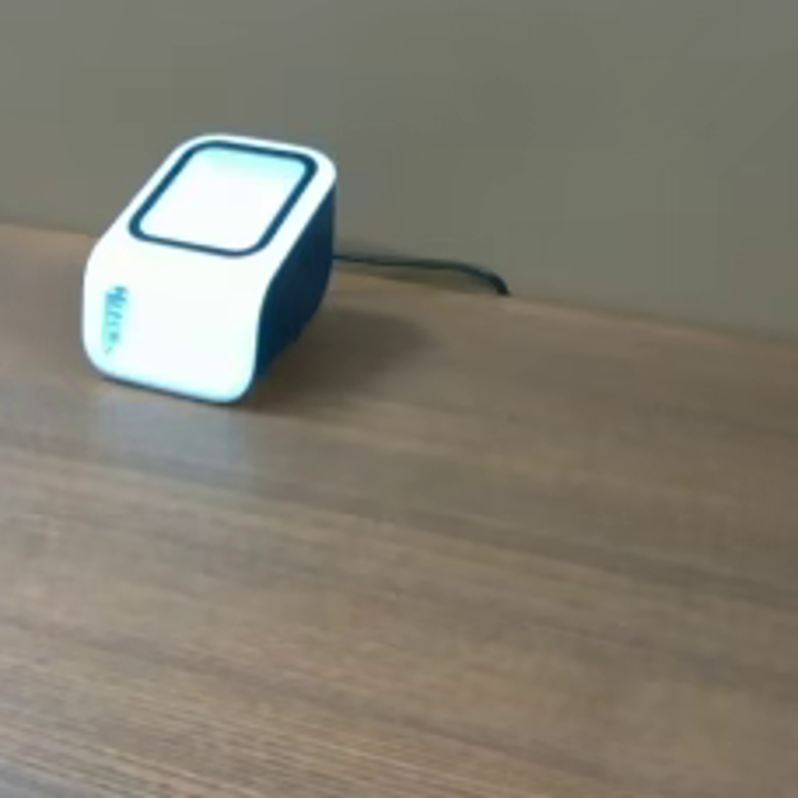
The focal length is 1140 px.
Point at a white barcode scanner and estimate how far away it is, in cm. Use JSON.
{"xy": [211, 257], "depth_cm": 50.4}
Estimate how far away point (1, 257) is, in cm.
65.5
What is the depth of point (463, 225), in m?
0.627
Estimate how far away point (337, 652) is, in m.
0.372
